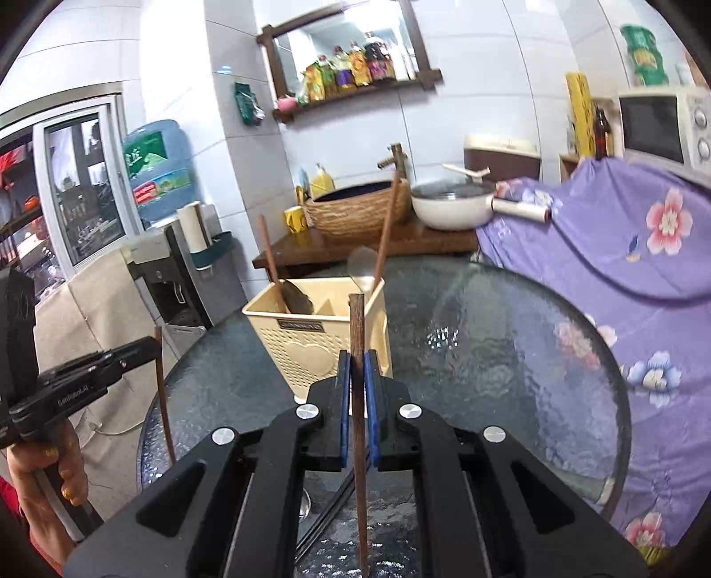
Give the depth of the spot at pixel <421, 91> relative to the camera. [cm] Answer: 92.0
Next, the distance between the spot at pixel <506, 177> and the spot at pixel <385, 122>. [cm] Answer: 57.3
How far into the scene is the spot at pixel <506, 177>, counting from the camera in cm? Answer: 79.5
distance camera the spot at pixel <489, 343>
[cm] Answer: 36.8
In three-dimensional space, how far apart are the spot at pixel <450, 316> and the spot at pixel <316, 516> in cm? Answer: 36.7
What's the camera's distance to the spot at pixel <468, 168> in cm? Answer: 88.4
200 cm — is the spot at pixel <385, 122> closer than that to the camera? Reply YES or NO. Answer: YES
Could you work out the distance between the spot at pixel <489, 343> and the spot at pixel <421, 91> in cm? Answer: 107.3
